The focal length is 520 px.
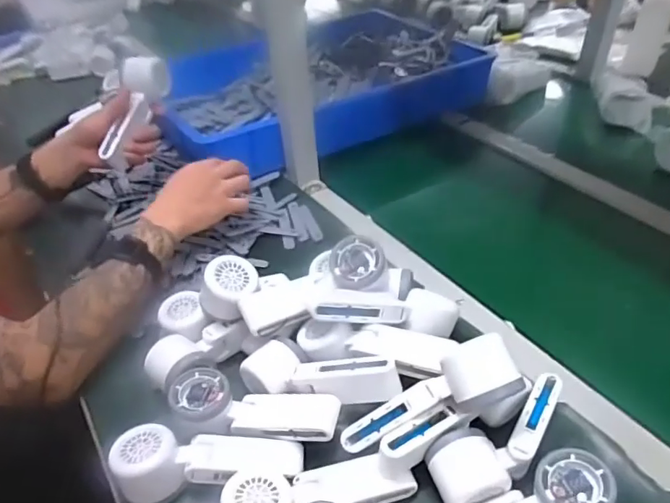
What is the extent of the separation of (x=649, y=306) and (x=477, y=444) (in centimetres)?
50.1

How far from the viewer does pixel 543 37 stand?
121.3 centimetres

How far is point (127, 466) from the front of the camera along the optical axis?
1.373 ft

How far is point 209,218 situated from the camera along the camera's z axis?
2.210 feet

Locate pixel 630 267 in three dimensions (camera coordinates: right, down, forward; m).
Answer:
(0.447, 0.028, 0.789)

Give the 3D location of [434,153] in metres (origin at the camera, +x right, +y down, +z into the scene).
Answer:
(0.188, -0.178, 1.015)

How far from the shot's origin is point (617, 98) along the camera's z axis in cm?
93.8

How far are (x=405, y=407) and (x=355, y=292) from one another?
5.91 inches

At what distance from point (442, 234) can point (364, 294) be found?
416 mm

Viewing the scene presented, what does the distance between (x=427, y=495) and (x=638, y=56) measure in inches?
41.01

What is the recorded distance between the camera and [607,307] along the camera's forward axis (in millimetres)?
809

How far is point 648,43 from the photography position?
108.3cm

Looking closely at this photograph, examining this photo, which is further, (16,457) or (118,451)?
(16,457)

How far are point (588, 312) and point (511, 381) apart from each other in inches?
19.11

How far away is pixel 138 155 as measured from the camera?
75.7cm

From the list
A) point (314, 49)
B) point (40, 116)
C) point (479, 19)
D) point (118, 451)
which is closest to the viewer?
point (118, 451)

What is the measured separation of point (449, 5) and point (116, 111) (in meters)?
0.969

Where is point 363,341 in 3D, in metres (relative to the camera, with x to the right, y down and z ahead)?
(0.028, 0.090, 0.501)

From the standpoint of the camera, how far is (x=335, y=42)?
107.6 cm

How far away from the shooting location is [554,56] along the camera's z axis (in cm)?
115.9

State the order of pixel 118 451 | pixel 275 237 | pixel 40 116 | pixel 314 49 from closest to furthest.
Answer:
1. pixel 118 451
2. pixel 275 237
3. pixel 314 49
4. pixel 40 116

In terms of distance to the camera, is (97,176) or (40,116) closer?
(97,176)
